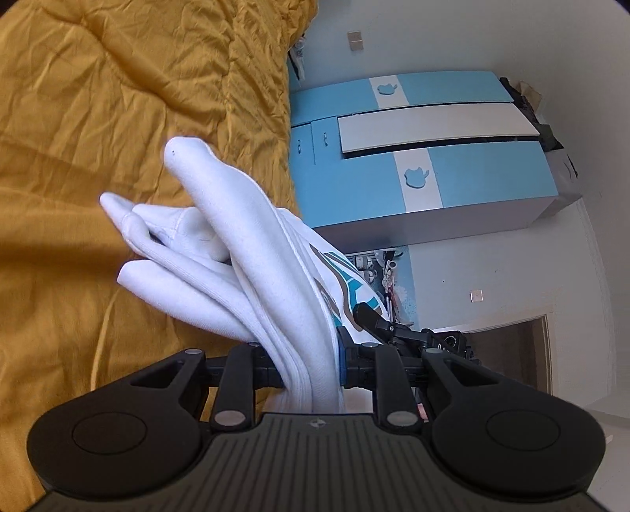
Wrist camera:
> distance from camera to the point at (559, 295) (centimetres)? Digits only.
160.7
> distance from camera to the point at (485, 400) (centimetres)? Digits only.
6.0
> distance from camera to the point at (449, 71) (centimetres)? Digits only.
178.0
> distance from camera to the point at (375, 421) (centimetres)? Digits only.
6.1
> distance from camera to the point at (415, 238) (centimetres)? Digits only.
190.7
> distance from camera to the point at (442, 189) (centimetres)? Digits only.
152.3
